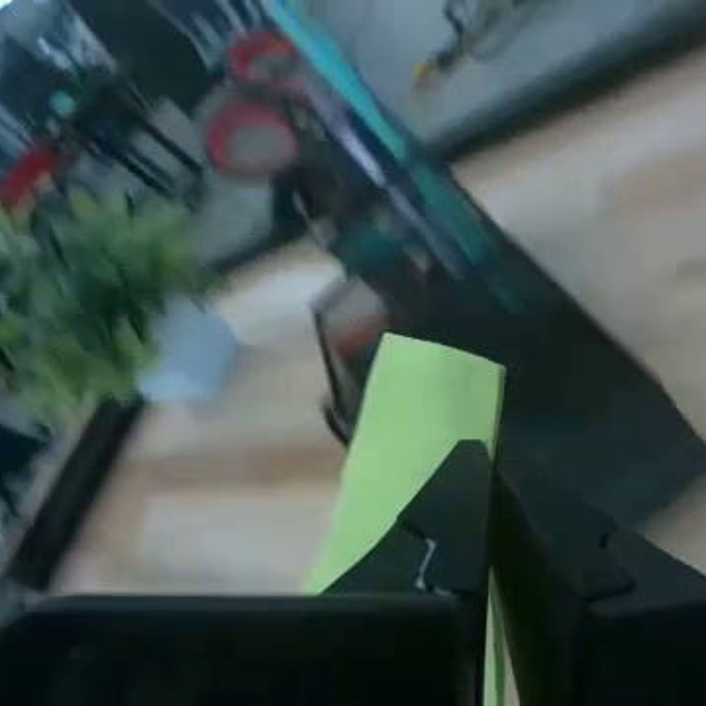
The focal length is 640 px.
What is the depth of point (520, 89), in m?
0.39
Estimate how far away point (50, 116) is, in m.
3.89
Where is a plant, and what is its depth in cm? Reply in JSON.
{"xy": [93, 273], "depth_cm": 40.6}
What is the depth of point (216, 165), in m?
0.30
